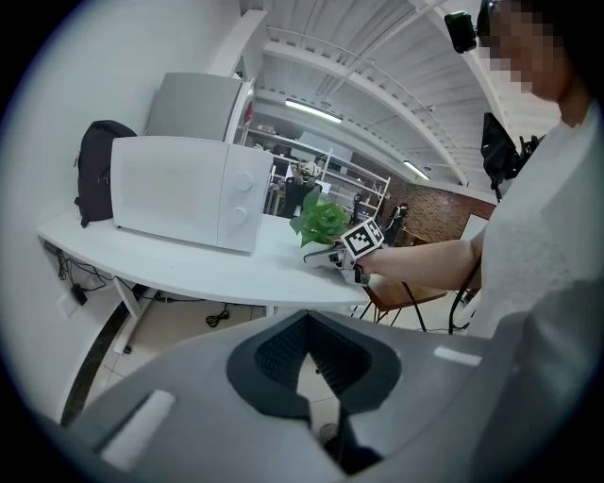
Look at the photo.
(1) Point to a plant, then give the depth in metres.
Solution: (321, 222), 0.35 m
(2) Say which is more distant from the camera: the spot at (280, 201) or the spot at (323, 159).
Solution: the spot at (323, 159)
(3) What's the camera depth reading for the spot at (206, 322) in metres?
Solution: roughly 0.82 m
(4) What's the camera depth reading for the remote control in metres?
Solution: no remote control visible
